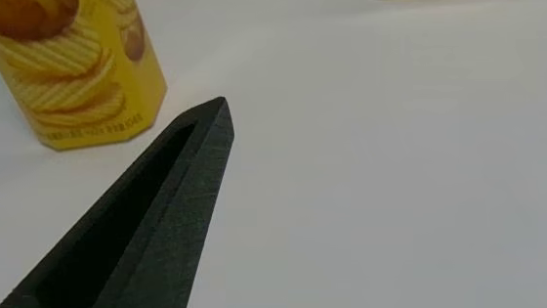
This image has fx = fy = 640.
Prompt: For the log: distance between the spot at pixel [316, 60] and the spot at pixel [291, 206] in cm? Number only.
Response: 12.7

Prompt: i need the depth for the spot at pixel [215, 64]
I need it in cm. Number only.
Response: 41.4

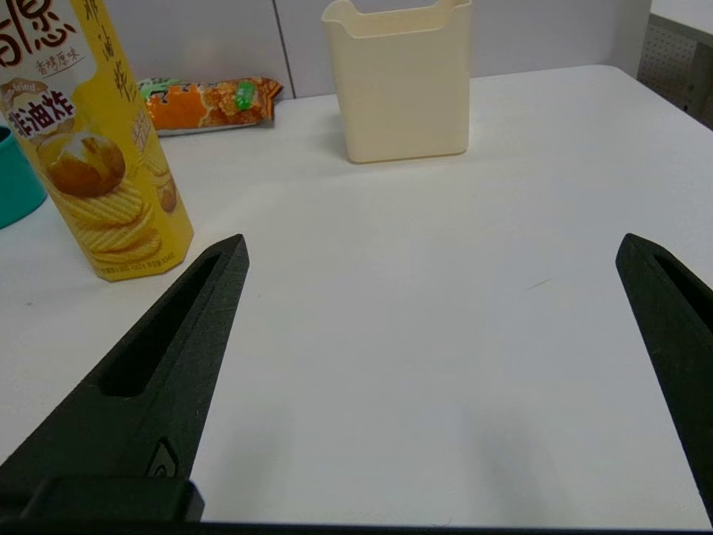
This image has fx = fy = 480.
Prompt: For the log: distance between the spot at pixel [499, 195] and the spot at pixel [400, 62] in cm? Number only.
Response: 13.1

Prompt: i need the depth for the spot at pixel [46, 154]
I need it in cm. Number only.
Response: 29.3

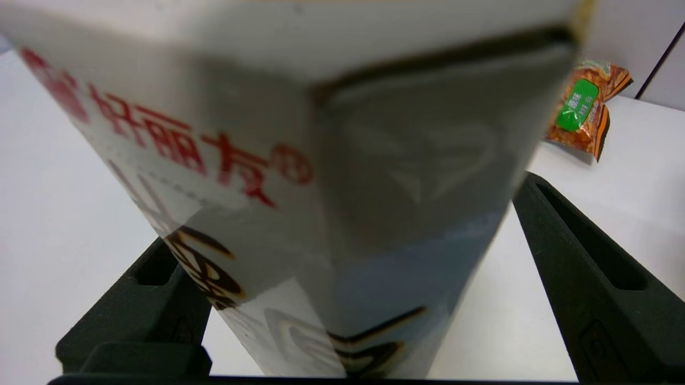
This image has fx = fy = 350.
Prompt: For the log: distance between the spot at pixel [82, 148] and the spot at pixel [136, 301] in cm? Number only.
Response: 39.8

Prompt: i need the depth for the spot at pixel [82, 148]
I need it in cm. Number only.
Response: 37.5

